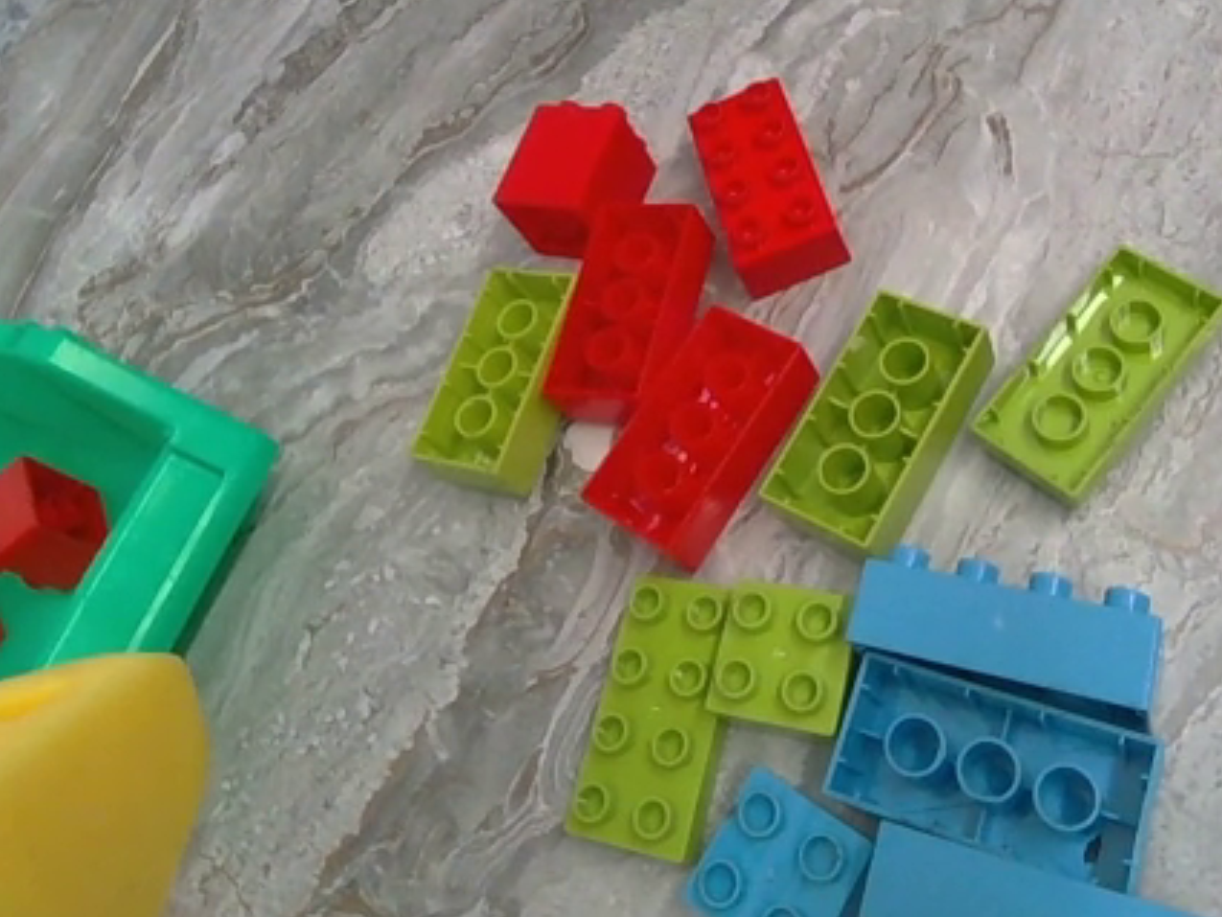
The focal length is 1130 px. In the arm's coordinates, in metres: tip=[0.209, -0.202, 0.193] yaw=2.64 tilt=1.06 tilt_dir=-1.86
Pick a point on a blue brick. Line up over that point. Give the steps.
Blue brick: at (1045, 786)
Where the gripper would land: (1031, 891)
Gap right in the picture ≈ 0.004 m
Gap up in the picture ≈ 0.020 m
Picture right, in the arm's axes = (cos(yaw), sin(yaw)) = (cos(2.64), sin(2.64)) = (-0.877, 0.481)
Picture up, in the arm's axes = (-sin(yaw), cos(yaw)) = (-0.481, -0.877)
Move = gap right × picture right + gap up × picture up = 0.004 × (-0.877, 0.481) + 0.020 × (-0.481, -0.877) = (-0.013, -0.016) m
Goal = tip + move = (0.209, -0.202) + (-0.013, -0.016) = (0.196, -0.218) m
Distance to move = √((-0.013)² + (-0.016)²) = 0.021 m
Lined up before the move (within 0.02 m)? 0.021 ≥ 0.02, so no
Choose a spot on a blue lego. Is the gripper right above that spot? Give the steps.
Blue lego: at (774, 883)
Where the gripper would land: (1031, 891)
Gap right in the picture ≈ -0.055 m
Gap up in the picture ≈ 0.004 m
Picture right, in the arm's axes = (cos(yaw), sin(yaw)) = (cos(2.64), sin(2.64)) = (-0.877, 0.481)
Picture up, in the arm's axes = (-sin(yaw), cos(yaw)) = (-0.481, -0.877)
Move = gap right × picture right + gap up × picture up = -0.055 × (-0.877, 0.481) + 0.004 × (-0.481, -0.877) = (0.046, -0.030) m
Goal = tip + move = (0.209, -0.202) + (0.046, -0.030) = (0.255, -0.232) m
Distance to move = √(0.046² + (-0.030)²) = 0.055 m
Lined up (within 0.02 m)? 0.055 ≥ 0.02, so no
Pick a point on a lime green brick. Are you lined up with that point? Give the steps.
Lime green brick: at (1062, 418)
Where the gripper would land: (1031, 891)
Gap right in the picture ≈ 0.018 m
Gap up in the picture ≈ 0.107 m
Picture right, in the arm's axes = (cos(yaw), sin(yaw)) = (cos(2.64), sin(2.64)) = (-0.877, 0.481)
Picture up, in the arm's axes = (-sin(yaw), cos(yaw)) = (-0.481, -0.877)
Move = gap right × picture right + gap up × picture up = 0.018 × (-0.877, 0.481) + 0.107 × (-0.481, -0.877) = (-0.067, -0.085) m
Goal = tip + move = (0.209, -0.202) + (-0.067, -0.085) = (0.142, -0.287) m
Distance to move = √((-0.067)² + (-0.085)²) = 0.108 m
Lined up (within 0.02 m)? 0.108 ≥ 0.02, so no
